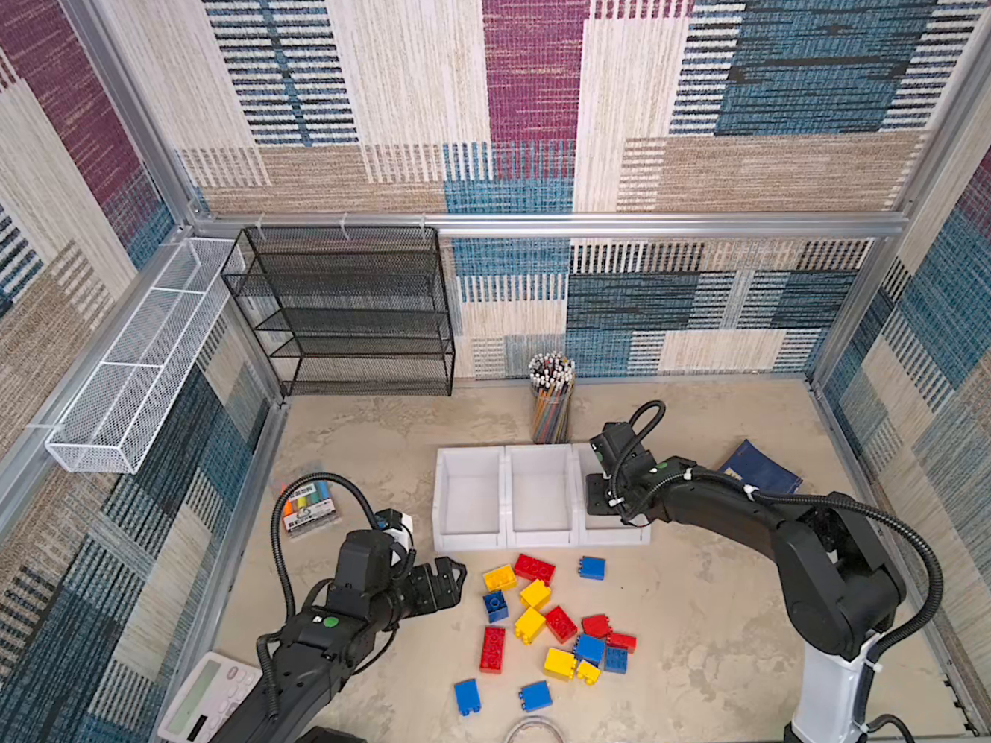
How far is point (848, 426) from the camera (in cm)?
116.7
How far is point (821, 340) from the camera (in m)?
1.198
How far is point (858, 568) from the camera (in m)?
0.537
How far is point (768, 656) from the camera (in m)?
0.862
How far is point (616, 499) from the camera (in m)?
0.745
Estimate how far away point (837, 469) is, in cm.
109.0
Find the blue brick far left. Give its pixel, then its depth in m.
(467, 696), 0.818 m
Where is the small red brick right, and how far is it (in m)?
(620, 639), 0.875 m
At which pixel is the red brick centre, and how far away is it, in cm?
(557, 621), 88.4 cm
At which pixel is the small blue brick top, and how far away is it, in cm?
(589, 568), 94.5 cm
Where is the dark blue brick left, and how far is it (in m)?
(496, 604), 0.875 m
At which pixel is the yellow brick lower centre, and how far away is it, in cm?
(532, 622), 87.1 cm
